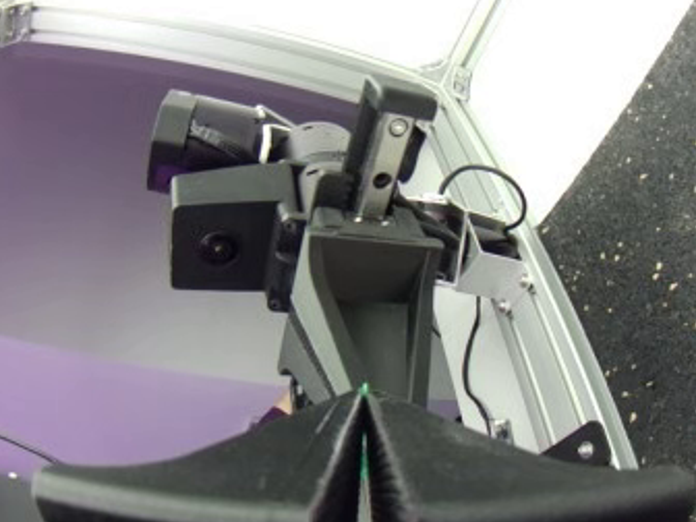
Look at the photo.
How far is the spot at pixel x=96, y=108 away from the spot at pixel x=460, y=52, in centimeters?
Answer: 197.2 centimeters
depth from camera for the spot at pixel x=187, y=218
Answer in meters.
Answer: 0.178 meters
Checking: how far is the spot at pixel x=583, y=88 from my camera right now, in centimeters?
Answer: 44.3 centimeters
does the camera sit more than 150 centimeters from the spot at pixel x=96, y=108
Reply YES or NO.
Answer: YES
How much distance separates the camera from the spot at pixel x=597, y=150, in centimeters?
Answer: 40.4 centimeters
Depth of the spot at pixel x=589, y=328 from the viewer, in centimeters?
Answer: 37.9 centimeters
